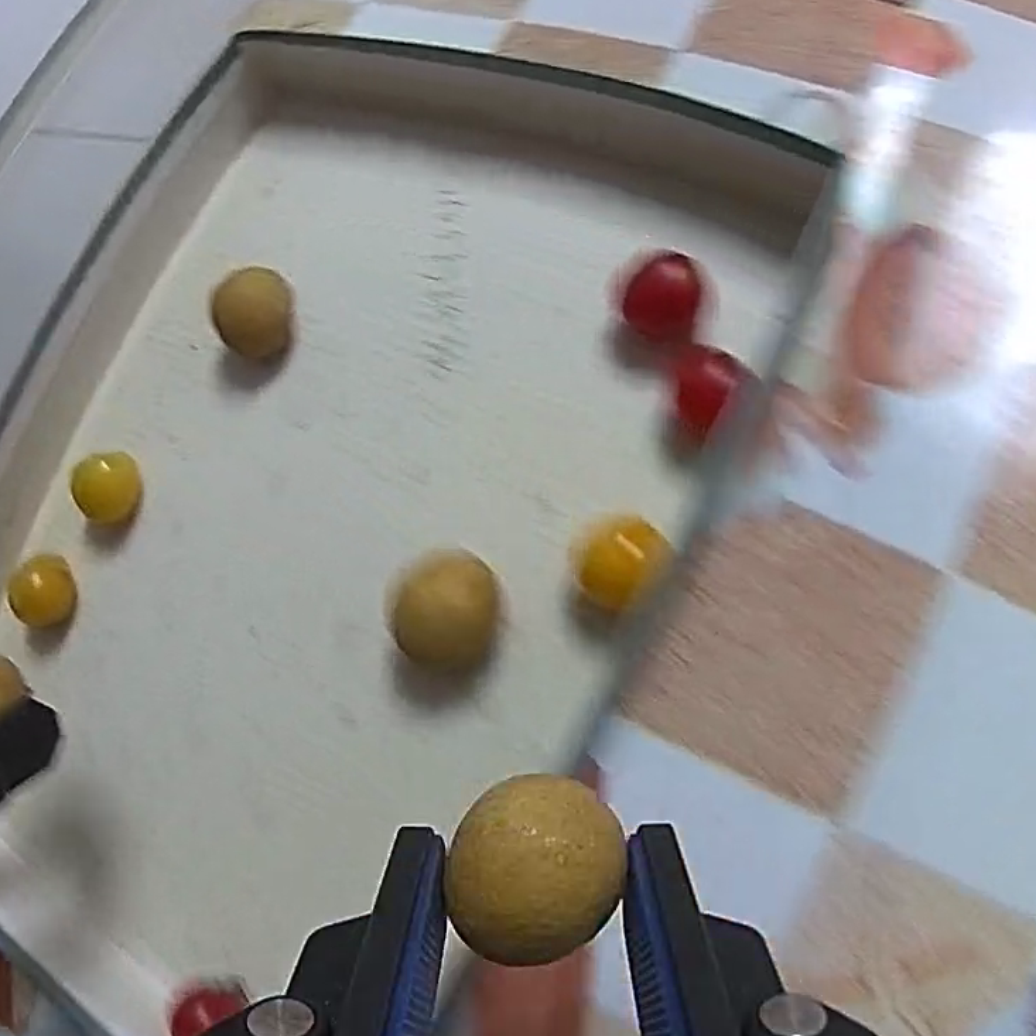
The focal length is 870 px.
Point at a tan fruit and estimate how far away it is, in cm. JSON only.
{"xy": [539, 855], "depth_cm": 11.0}
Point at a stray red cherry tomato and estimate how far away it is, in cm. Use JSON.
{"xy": [664, 294], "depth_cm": 20.0}
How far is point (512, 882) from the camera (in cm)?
10.9
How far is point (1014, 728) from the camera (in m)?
0.185
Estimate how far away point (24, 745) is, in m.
0.178
